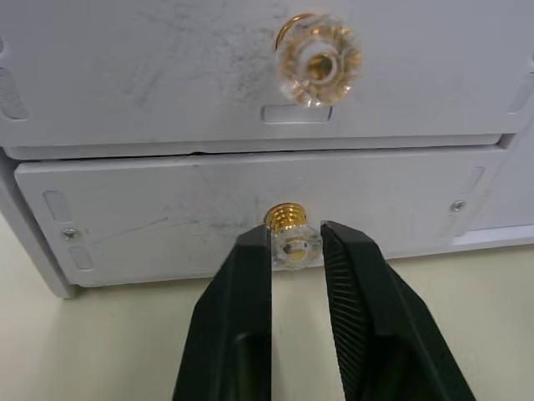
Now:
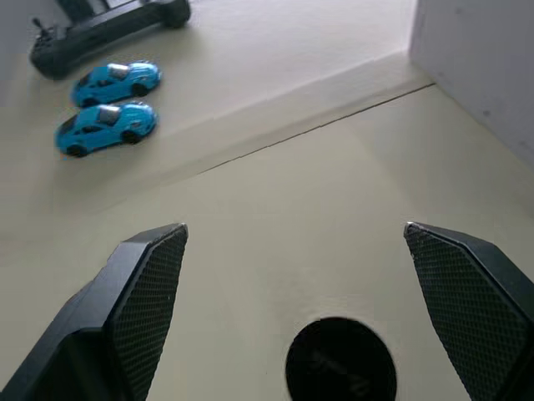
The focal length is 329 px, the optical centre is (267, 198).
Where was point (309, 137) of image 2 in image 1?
out of view
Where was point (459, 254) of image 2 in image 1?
on the gripper
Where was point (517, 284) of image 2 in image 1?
on the gripper
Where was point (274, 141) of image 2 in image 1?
out of view
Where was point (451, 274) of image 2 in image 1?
on the gripper
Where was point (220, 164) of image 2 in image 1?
out of view
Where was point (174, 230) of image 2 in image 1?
on the gripper
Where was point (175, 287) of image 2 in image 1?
on the gripper
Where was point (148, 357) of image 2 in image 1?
on the gripper
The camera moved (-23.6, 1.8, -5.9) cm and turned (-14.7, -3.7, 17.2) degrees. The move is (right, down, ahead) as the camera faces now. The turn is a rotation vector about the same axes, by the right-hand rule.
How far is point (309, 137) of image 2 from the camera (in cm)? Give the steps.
In image 1: out of view, so can't triangulate
Depth ≈ 28.7 cm
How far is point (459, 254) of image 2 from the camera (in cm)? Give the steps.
In image 1: it moves with the camera, so can't triangulate
Depth ≈ 7.5 cm
